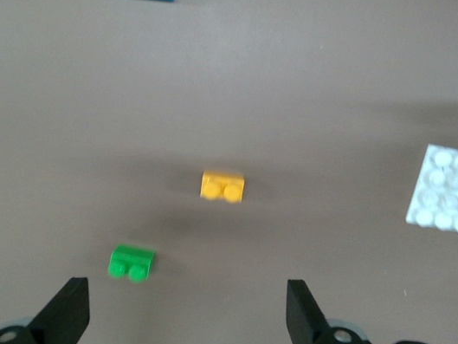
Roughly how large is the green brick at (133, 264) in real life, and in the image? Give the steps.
Real size ≈ 6.3 cm
Opposite edges: (111, 259), (150, 268)
Apparent size = √((150 - 111)² + (268 - 259)²) = 40 px
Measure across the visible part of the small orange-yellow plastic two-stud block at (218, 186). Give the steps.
Real size ≈ 6.0 cm
Opposite edges: (202, 184), (242, 190)
Apparent size = √((242 - 202)² + (190 - 184)²) = 40 px
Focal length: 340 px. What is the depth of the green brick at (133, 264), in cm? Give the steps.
Depth = focal length × real size / apparent size = 340 × 6.3 / 40 = 53.5 cm
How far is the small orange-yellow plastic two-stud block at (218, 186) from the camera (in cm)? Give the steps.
Depth = focal length × real size / apparent size = 340 × 6.0 / 40 = 51.0 cm
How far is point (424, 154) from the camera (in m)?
0.525
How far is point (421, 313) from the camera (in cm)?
58.4
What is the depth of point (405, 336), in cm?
59.5
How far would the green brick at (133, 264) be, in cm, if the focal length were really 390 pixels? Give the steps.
Depth = focal length × real size / apparent size = 390 × 6.3 / 40 = 61.4 cm
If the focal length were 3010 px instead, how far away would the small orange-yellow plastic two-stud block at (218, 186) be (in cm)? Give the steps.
Depth = focal length × real size / apparent size = 3010 × 6.0 / 40 = 451.5 cm
